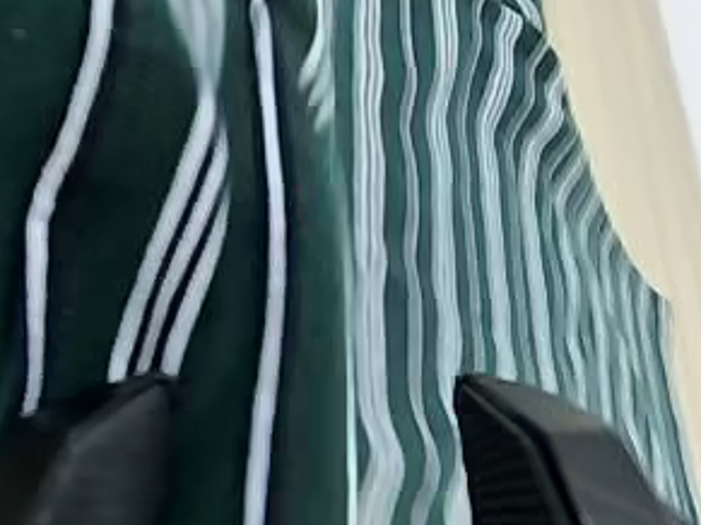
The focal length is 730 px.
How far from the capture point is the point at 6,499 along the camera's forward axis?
0.188 ft

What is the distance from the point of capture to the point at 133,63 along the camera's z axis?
4.04 inches

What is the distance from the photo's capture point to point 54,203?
0.088 meters

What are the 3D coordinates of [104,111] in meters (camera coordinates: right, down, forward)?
(-0.033, -0.020, 0.097)

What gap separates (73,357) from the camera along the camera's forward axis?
0.089 m

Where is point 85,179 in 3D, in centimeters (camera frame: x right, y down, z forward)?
(-3.4, -1.1, 9.2)

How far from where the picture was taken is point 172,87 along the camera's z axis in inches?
4.32

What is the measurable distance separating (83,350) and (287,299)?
5.6 cm

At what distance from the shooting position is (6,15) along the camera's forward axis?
0.293ft

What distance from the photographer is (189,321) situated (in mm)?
105

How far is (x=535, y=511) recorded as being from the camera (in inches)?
2.69

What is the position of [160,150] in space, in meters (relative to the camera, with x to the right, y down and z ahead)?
(-0.027, -0.016, 0.105)

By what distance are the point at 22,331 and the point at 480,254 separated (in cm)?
19.0

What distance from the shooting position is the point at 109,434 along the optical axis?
0.070 metres
